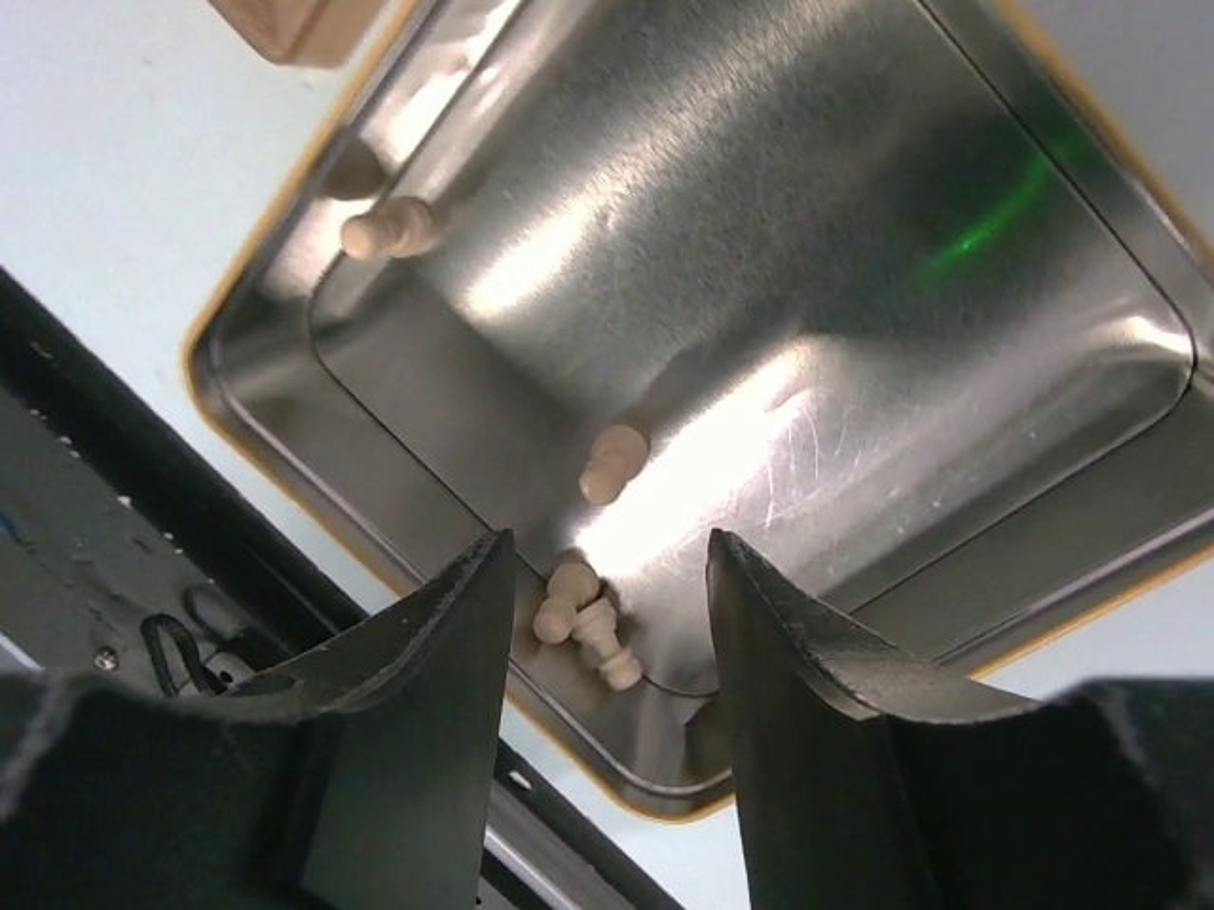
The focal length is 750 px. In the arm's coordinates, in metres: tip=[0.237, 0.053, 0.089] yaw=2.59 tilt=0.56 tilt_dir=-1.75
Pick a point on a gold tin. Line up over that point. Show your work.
Gold tin: at (797, 249)
Spot straight below the gripper: (666, 430)
Offset right in the image ≈ 0.033 m
Offset up in the image ≈ 0.052 m
Image right, in the arm's axes = (cos(yaw), sin(yaw)) = (cos(2.59), sin(2.59)) = (-0.852, 0.524)
Image up, in the arm's axes = (-sin(yaw), cos(yaw)) = (-0.524, -0.852)
Move = offset right × image right + offset up × image up = 0.033 × (-0.852, 0.524) + 0.052 × (-0.524, -0.852) = (-0.055, -0.027) m
Target = tip + move = (0.237, 0.053) + (-0.055, -0.027) = (0.182, 0.026) m
Length of the move = √((-0.055)² + (-0.027)²) = 0.061 m
Already lined up (within 0.02 m)? 0.061 ≥ 0.02, so no
